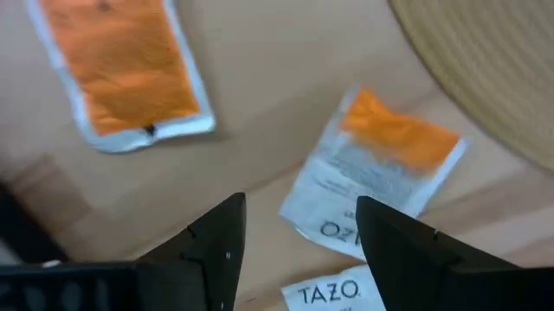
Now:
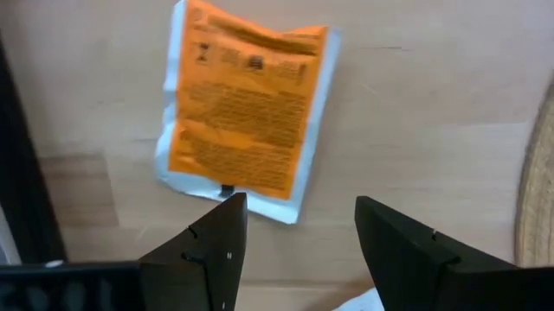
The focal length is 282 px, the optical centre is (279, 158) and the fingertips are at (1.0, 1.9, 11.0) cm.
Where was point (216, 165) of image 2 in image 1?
[131, 112]
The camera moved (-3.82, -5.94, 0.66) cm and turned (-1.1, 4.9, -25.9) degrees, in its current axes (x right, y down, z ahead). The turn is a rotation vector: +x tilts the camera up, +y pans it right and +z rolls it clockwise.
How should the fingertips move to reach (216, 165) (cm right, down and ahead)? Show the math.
Same point in image 1: (131, 112)
Lens distortion: small
Without the rotation = (131, 112) rotated by (1.1, -4.9, 25.9) degrees = (137, 36)
Shift in y = 36 - 165 = -129 px
Pixels from centre = 36 - 158 = -122 px
Depth = (focal length * move down - pixels from centre * move ahead) / shift = (282 * (-5.94) - (-122) * 0.66) / (-129) = (-1675.08 - (-80.52)) / (-129) = -1594.56 / (-129) = 12.4 cm
Right of the camera = (x - centre x) * depth / focal length = (216 - 279) * 12.4 / 282 = -2.8 cm
Down from the camera = (y - centre y) * depth / focal length = (165 - 158) * 12.4 / 282 = 0.3 cm
Offset = (right, down, depth) - fingertips = (-2.8, 0.3, 12.4) - (1.0, 1.9, 11.0) = (-3.8, -1.6, 1.4) cm
If I closed now, would that point be between the fingertips? no
